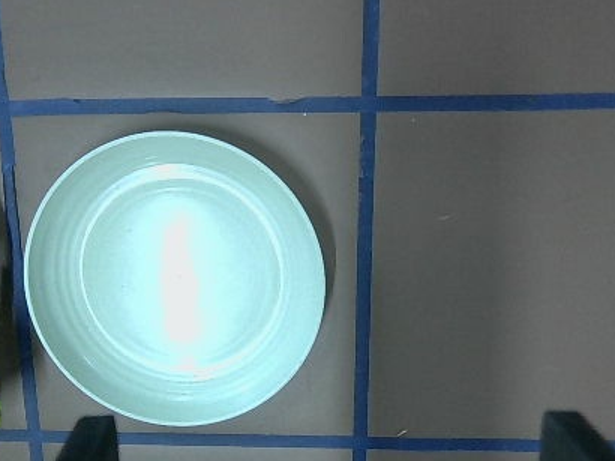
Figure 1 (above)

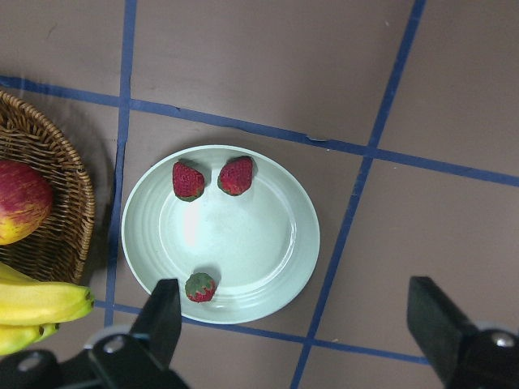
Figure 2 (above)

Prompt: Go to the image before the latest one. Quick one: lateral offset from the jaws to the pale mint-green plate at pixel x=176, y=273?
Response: 0.086 metres to the left

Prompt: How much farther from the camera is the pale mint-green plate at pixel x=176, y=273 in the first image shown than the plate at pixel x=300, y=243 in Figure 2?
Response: 0.085 metres

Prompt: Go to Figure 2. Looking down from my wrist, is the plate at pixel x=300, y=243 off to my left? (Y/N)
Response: N

